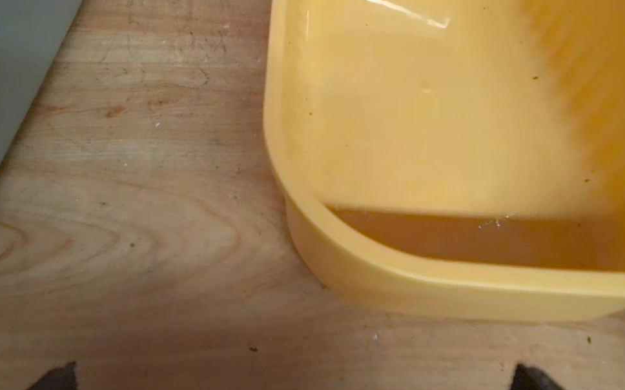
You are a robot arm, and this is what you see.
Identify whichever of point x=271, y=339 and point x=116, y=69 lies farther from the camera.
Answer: Point x=116, y=69.
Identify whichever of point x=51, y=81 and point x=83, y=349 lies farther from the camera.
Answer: Point x=51, y=81.
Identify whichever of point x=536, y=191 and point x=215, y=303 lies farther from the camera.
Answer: Point x=536, y=191.
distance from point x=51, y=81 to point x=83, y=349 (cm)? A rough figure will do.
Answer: Approx. 13 cm.
